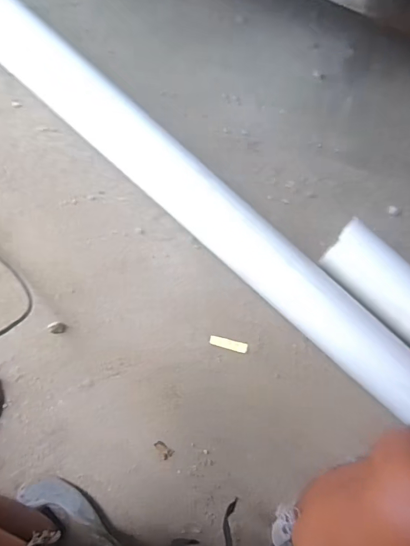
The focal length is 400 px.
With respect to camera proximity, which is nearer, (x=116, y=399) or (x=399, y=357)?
(x=399, y=357)

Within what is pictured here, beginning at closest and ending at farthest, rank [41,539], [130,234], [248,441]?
[41,539], [248,441], [130,234]

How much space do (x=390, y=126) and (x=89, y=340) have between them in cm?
62.6

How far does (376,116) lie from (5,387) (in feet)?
2.55

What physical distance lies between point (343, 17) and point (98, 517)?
924 mm

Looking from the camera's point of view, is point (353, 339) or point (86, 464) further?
point (86, 464)

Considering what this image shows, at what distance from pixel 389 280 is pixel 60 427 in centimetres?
57.8

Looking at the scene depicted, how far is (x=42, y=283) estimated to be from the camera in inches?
27.49

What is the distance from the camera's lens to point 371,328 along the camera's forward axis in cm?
56.6

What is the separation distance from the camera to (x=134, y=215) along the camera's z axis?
2.363 ft

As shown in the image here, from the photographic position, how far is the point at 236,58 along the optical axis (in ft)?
2.48

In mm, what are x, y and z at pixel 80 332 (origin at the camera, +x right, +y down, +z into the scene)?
(-208, 107, 687)

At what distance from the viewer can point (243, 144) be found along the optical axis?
2.408ft

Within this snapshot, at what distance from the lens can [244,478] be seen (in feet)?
2.05

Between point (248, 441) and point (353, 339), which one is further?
point (248, 441)

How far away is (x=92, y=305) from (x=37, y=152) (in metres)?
0.28

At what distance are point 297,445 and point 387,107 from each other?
1.945 feet

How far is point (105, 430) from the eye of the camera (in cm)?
65.1

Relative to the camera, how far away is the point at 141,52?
2.520 feet

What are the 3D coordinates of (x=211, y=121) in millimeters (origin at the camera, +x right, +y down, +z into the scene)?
(15, -244, 740)

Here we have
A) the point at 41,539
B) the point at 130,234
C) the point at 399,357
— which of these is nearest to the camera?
the point at 41,539

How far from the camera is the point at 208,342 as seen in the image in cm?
67.2

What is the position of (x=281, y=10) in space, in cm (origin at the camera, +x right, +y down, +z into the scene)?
(13.3, -42.9, 76.6)
